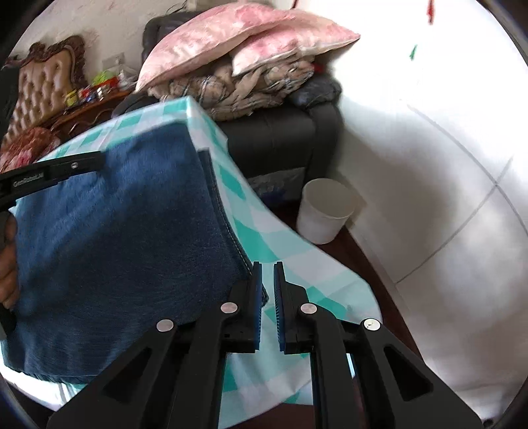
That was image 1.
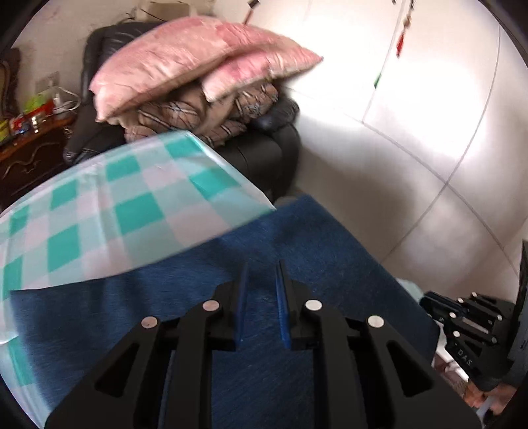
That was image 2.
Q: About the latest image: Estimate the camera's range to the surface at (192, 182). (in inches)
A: ~9.8 in
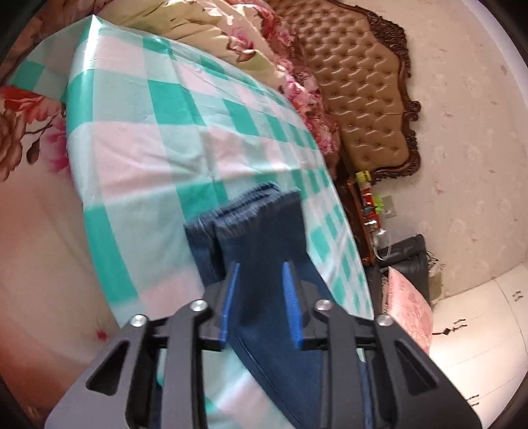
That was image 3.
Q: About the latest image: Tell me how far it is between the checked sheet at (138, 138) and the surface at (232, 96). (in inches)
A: ~7.3 in
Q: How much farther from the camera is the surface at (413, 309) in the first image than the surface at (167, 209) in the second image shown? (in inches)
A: 15.6 in
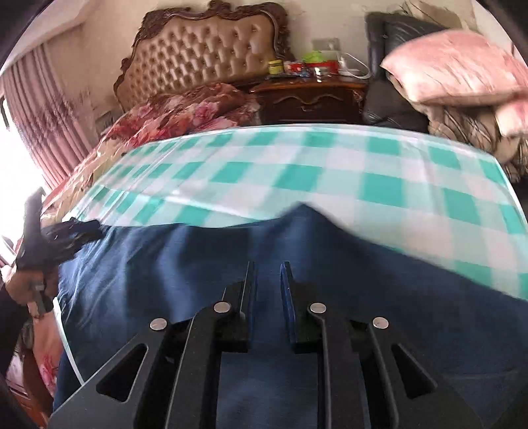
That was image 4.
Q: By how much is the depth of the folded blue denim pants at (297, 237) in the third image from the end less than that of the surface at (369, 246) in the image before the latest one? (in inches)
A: 38.3 in
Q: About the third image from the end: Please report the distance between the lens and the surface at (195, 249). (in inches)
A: ~5.5 in
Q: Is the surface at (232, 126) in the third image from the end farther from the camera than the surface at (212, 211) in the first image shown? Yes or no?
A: yes
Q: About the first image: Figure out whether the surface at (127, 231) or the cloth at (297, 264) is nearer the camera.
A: the surface at (127, 231)
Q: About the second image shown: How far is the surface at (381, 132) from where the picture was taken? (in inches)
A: ~24.2 in
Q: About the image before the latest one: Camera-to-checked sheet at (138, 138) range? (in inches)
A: ~4.7 in
